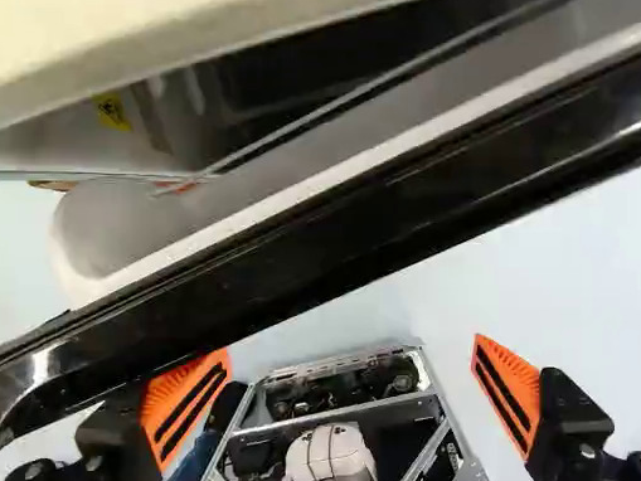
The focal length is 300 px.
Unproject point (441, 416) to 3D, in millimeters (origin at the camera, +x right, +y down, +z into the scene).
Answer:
(265, 385, 598)

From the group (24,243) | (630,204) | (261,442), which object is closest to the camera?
(261,442)

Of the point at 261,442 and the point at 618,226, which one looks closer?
the point at 261,442

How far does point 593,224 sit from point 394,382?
0.732 meters

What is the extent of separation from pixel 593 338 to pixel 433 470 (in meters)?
0.775

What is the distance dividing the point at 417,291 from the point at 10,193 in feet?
4.128

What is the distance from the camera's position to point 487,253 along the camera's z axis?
847 millimetres

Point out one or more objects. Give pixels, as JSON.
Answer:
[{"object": "yellow label", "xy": [111, 111]}]

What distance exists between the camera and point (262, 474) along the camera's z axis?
1.956ft

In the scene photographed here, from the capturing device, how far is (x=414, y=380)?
81.1cm

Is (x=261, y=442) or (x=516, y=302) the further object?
(x=516, y=302)

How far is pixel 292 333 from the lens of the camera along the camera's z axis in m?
0.970

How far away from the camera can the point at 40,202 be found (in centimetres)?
98.5

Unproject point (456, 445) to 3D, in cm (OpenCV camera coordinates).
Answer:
(24.9, 37.4, 48.9)

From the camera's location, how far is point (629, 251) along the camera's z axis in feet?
2.616

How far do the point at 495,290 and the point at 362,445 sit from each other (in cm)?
60.7

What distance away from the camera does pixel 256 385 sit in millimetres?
893

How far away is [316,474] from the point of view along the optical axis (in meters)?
0.526
